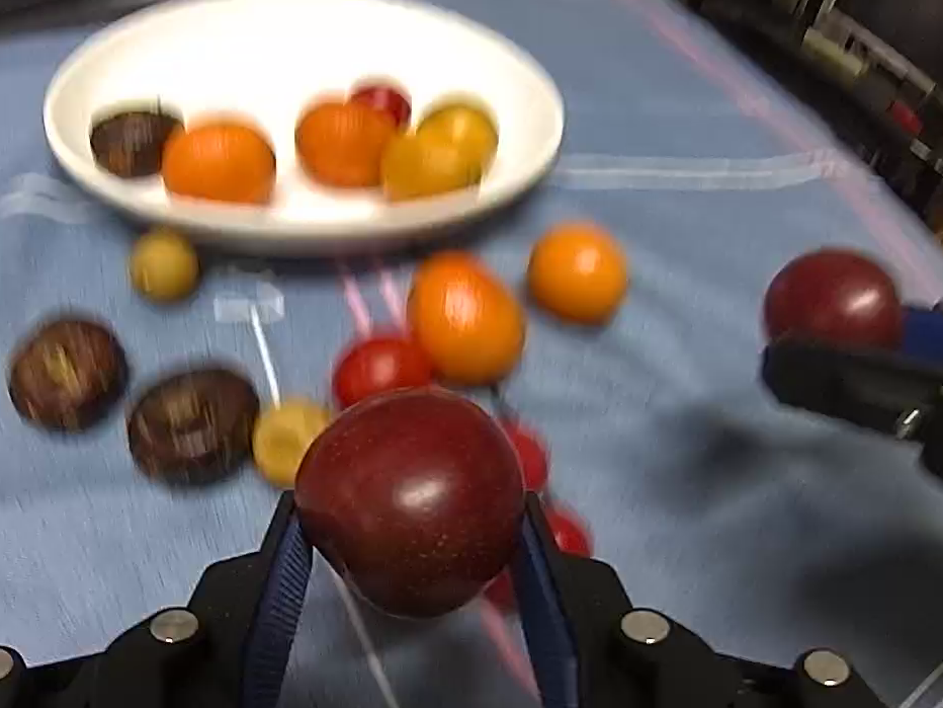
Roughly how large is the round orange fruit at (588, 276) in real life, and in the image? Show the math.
Actual size ≈ 3.9 cm
Opposite edges: (533, 249), (624, 294)
Apparent size = √((624 − 533)² + (294 − 249)²) = 102 px
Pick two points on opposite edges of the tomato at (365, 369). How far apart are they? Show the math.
Actual size ≈ 3.0 cm
Opposite edges: (332, 379), (424, 352)
Apparent size = √((424 − 332)² + (379 − 352)²) = 96 px
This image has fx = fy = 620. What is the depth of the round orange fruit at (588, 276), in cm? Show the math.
Distance from the camera = focal length × actual size ÷ apparent size = 620 × 3.9 ÷ 102 = 23.7 cm
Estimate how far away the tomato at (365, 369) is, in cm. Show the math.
Distance from the camera = focal length × actual size ÷ apparent size = 620 × 3.0 ÷ 96 = 19.4 cm
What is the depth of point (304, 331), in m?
0.22
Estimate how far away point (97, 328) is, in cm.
18.8
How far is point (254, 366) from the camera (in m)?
0.21
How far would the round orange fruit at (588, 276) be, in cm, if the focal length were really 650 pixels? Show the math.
Distance from the camera = focal length × actual size ÷ apparent size = 650 × 3.9 ÷ 102 = 24.9 cm
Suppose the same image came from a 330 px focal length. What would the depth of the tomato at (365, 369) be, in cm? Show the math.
Distance from the camera = focal length × actual size ÷ apparent size = 330 × 3.0 ÷ 96 = 10.3 cm
